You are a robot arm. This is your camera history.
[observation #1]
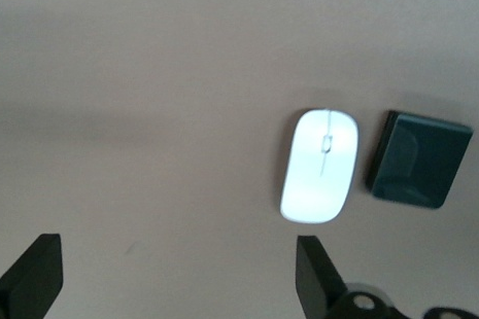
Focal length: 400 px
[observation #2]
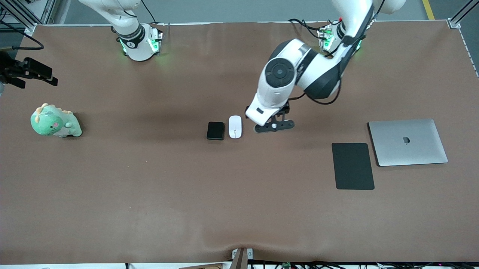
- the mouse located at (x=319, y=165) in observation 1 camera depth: 35.0 cm.
